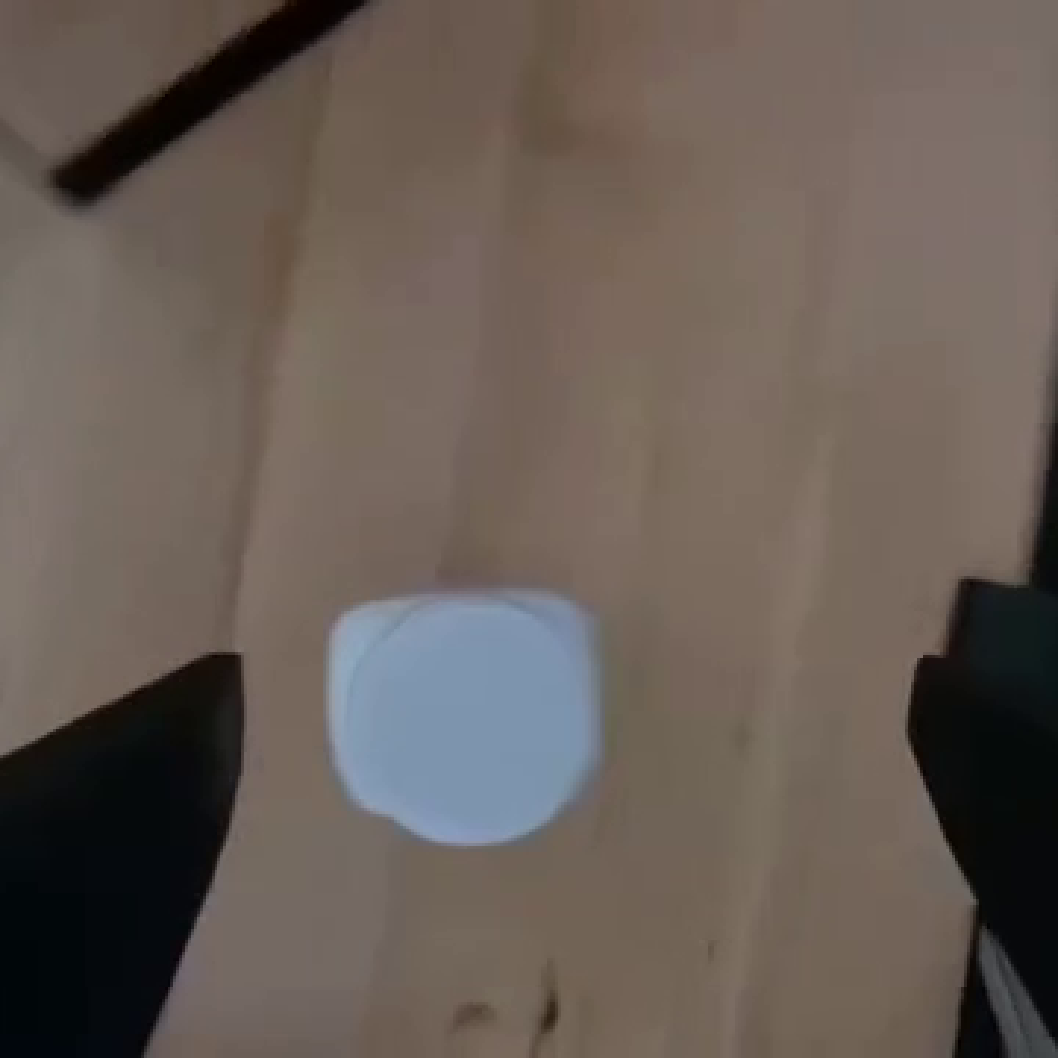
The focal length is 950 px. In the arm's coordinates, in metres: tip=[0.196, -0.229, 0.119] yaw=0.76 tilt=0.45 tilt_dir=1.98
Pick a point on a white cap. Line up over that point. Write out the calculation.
White cap: pixel (462, 671)
Where the gripper would land: (529, 676)
Error right in the picture ~ -0.010 m
Error up in the picture ~ 0.001 m
Picture right, in the arm's axes = (cos(yaw), sin(yaw)) = (cos(0.76), sin(0.76)) = (0.725, 0.689)
Picture up, in the arm's axes = (-sin(yaw), cos(yaw)) = (-0.689, 0.725)
Move = error right * picture right + error up * picture up = -0.010 * (0.725, 0.689) + 0.001 * (-0.689, 0.725) = (-0.008, -0.006) m
Target = tip + move = (0.196, -0.229) + (-0.008, -0.006) = (0.188, -0.235) m
Distance to move = sqrt((-0.008)**2 + (-0.006)**2) = 0.010 m
Lined up already (within 0.02 m)? 0.010 < 0.02, so yes
